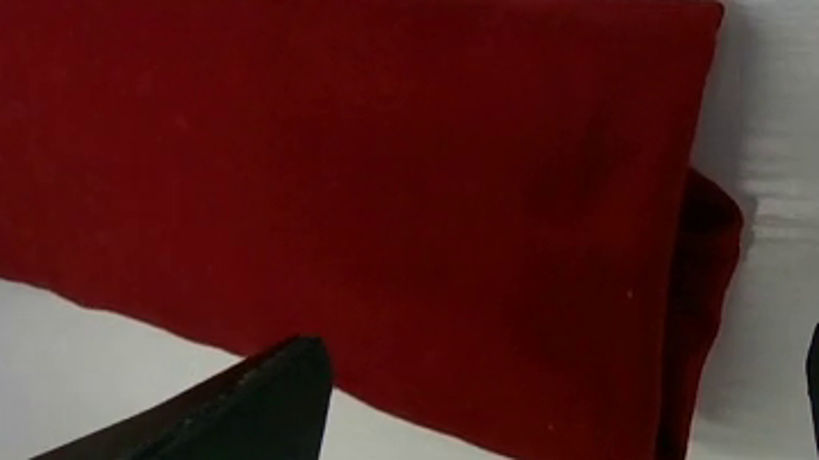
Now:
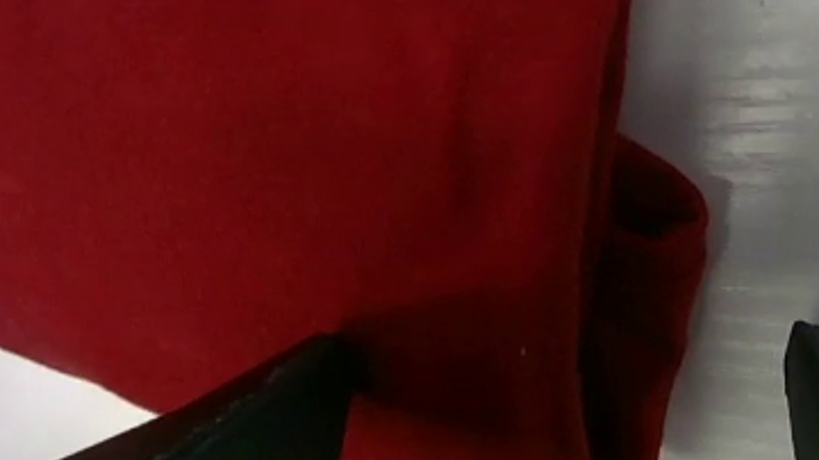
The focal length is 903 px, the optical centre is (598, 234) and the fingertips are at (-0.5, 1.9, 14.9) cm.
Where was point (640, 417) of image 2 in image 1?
[681, 380]
